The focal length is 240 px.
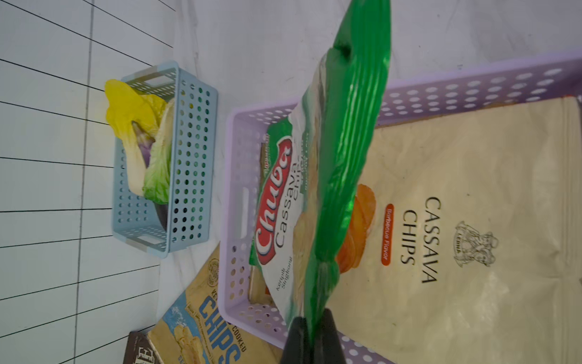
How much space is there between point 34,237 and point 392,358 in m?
0.549

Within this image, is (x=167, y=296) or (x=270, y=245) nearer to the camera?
(x=270, y=245)

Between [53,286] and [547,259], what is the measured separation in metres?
0.653

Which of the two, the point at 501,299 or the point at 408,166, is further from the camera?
the point at 408,166

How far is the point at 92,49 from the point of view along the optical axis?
450mm

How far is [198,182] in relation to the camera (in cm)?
41.2

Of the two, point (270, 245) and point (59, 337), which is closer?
point (270, 245)

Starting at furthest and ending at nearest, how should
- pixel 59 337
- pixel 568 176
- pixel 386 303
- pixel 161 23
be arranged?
1. pixel 161 23
2. pixel 59 337
3. pixel 386 303
4. pixel 568 176

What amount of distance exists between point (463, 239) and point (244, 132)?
244 mm

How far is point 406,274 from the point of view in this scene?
0.614 feet

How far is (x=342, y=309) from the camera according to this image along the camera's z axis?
8.37 inches

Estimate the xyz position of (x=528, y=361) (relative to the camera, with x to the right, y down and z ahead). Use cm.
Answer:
(14.7, 10.4, 13.8)

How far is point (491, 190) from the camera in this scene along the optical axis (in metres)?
0.165

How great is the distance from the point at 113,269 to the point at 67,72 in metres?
0.352

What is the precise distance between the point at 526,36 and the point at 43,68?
2.087ft

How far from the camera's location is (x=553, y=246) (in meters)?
0.141

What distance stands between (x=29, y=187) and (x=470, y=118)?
597 mm

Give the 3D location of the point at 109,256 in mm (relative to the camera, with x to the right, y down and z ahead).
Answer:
(-367, 143, 491)

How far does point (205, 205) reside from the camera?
42.2cm

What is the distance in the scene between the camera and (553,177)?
0.477 ft

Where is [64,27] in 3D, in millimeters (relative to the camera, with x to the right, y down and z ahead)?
(-375, -239, 419)

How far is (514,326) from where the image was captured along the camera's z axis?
0.145m

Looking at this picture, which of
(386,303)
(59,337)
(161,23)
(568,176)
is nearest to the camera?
(568,176)
